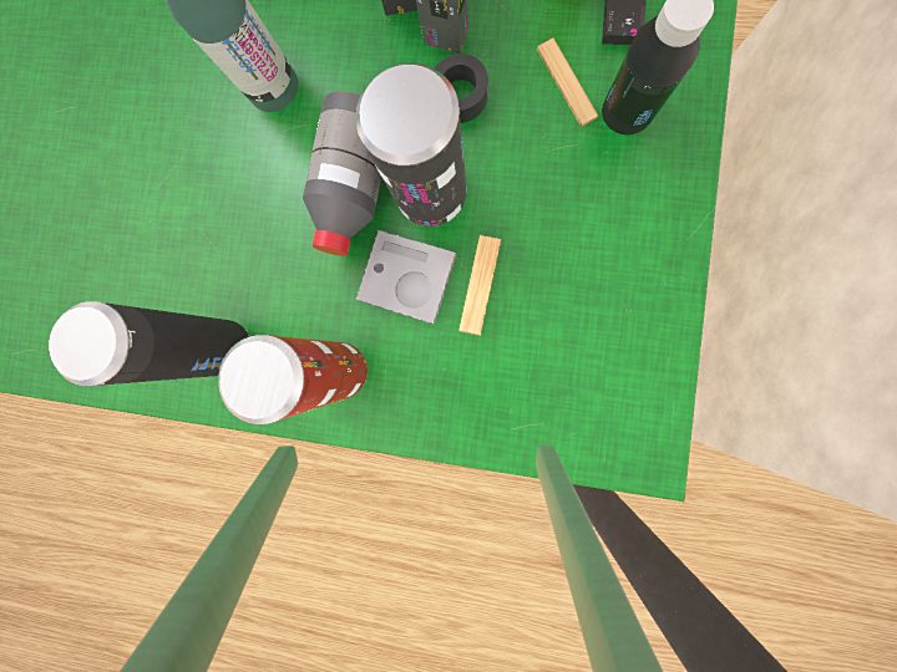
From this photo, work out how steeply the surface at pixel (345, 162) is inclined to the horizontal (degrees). 21°
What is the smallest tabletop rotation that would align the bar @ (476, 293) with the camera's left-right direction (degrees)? 78°
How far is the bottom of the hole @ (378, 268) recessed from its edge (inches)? 0.3 in
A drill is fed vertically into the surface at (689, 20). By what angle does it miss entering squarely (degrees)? 0°
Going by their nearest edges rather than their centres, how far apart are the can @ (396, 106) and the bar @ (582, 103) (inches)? 4.5 in
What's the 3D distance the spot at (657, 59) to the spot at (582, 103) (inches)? 3.3 in
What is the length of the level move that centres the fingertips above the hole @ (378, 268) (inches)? 5.3 in
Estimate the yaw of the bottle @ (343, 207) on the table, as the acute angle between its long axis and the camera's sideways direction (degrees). 79°
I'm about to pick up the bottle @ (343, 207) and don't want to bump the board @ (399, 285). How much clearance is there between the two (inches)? 0.4 in
